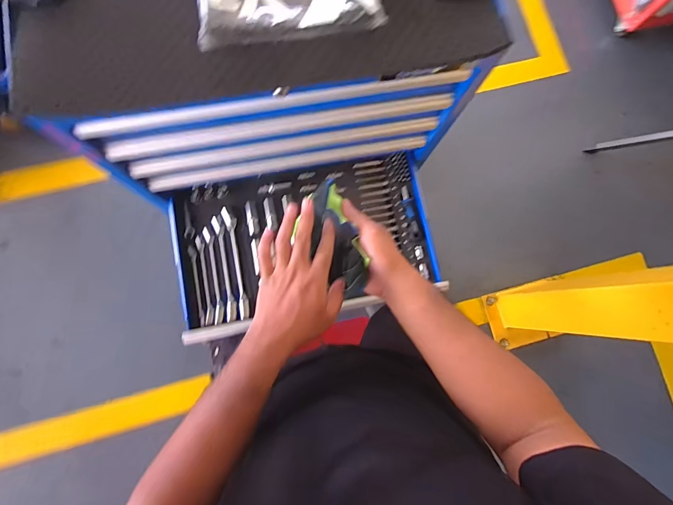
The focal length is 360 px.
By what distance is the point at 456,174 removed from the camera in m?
2.01

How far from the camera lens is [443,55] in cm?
51.0

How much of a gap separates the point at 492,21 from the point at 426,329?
452mm

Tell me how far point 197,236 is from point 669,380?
1.84 m

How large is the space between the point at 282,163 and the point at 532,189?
147.9cm

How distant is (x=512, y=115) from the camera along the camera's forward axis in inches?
71.63

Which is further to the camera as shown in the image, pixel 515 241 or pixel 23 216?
pixel 515 241

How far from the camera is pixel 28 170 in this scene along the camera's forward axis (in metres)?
1.58

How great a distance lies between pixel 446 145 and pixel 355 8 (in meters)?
1.64

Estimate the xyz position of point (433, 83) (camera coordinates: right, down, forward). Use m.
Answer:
(0.157, -0.272, 0.575)

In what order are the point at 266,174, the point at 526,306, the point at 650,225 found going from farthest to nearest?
the point at 650,225 → the point at 526,306 → the point at 266,174

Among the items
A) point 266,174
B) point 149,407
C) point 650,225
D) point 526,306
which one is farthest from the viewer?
point 149,407

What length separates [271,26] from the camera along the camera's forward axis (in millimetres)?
486

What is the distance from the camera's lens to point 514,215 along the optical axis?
1879 mm

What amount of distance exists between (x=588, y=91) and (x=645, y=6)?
380 millimetres

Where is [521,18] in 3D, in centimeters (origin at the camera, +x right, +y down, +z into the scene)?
(88.0, -111.3, 169.3)

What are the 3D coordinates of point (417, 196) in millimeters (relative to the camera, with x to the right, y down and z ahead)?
(200, -139, 876)

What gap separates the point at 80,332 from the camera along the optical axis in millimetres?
1518

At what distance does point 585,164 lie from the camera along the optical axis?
1.61 metres

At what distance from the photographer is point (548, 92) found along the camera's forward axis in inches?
66.30

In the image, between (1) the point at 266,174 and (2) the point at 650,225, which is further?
(2) the point at 650,225

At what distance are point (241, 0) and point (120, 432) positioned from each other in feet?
8.29
